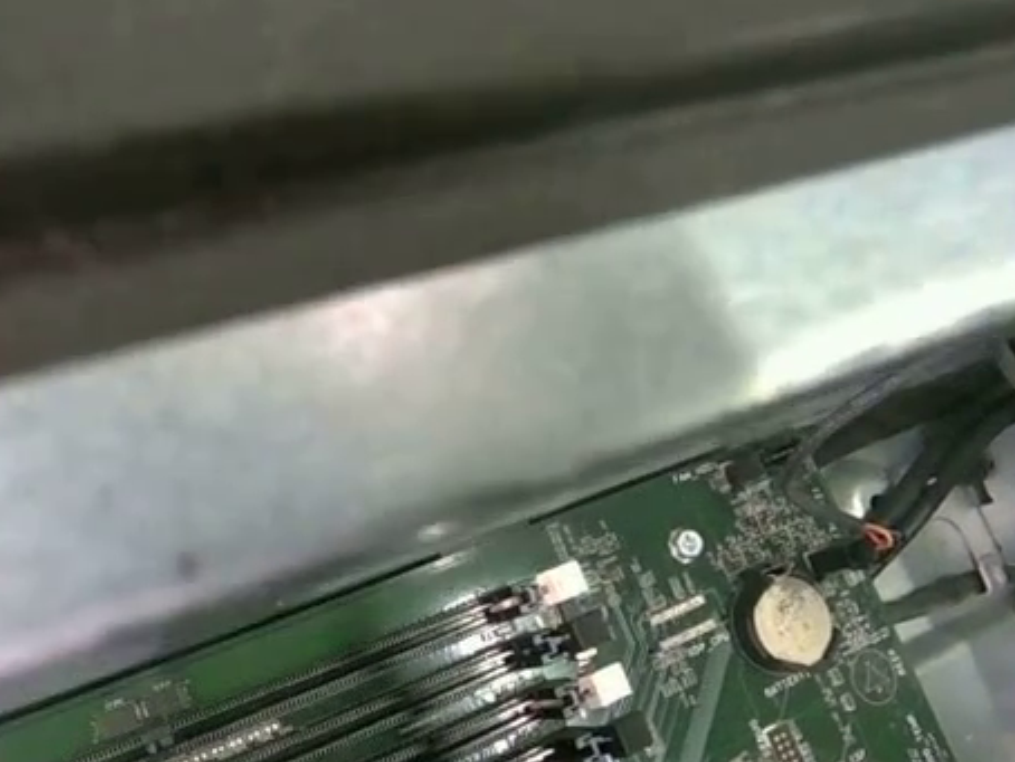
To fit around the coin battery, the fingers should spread 24mm.
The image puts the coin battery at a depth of 194mm.
